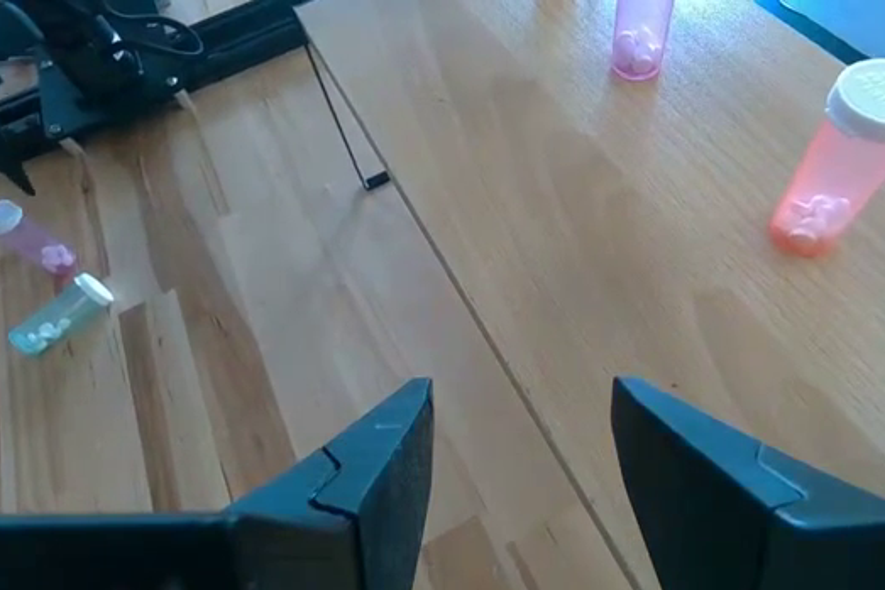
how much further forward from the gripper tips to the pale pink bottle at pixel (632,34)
about 164 mm
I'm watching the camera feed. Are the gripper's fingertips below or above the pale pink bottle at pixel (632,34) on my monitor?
below
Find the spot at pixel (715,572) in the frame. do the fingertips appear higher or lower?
higher
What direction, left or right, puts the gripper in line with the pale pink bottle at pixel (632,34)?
right
